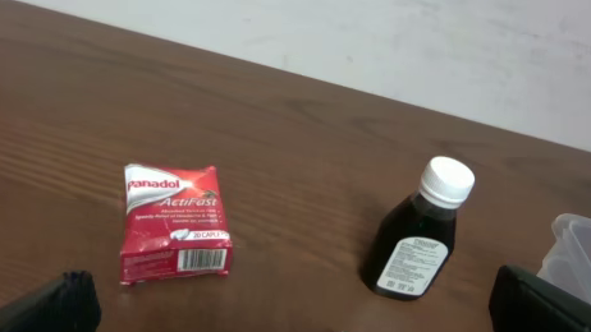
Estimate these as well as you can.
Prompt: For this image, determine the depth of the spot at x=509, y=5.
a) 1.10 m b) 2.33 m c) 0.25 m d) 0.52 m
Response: d

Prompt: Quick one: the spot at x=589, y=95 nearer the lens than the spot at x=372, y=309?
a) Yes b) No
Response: b

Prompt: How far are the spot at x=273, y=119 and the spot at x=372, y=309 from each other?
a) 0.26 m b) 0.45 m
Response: a

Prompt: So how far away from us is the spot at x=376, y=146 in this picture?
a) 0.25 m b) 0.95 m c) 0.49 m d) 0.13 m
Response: c

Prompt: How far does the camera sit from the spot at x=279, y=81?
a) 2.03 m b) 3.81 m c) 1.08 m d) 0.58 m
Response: d

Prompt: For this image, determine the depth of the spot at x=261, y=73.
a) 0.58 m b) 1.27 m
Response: a

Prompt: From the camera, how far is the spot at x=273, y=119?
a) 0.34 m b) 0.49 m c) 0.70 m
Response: b

